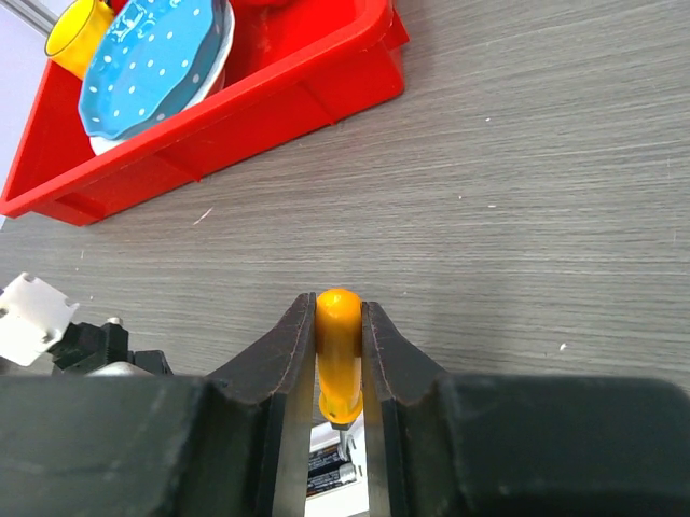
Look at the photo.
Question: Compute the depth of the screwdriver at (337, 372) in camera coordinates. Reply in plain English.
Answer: The z-distance from the camera to the screwdriver at (337, 372) is 0.136 m.

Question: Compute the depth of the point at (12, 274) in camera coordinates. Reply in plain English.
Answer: The z-distance from the camera to the point at (12, 274) is 0.532 m.

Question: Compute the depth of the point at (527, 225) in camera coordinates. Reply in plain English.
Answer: The z-distance from the camera to the point at (527, 225) is 0.241 m.

